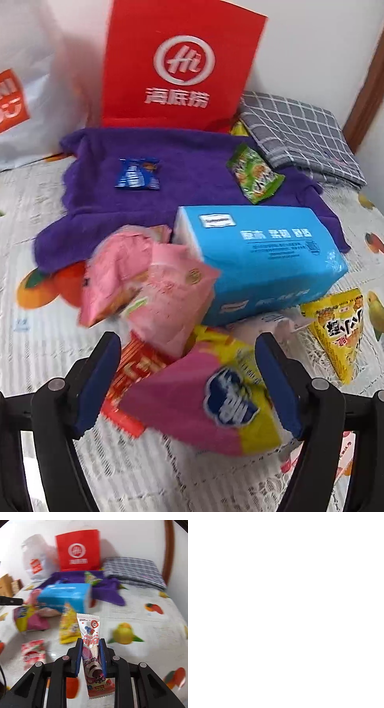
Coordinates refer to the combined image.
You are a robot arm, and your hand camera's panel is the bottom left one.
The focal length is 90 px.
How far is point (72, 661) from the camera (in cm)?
7.3
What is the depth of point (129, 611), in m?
0.249
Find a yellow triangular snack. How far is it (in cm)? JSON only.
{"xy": [67, 626], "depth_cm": 17.9}
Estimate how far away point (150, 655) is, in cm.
14.8
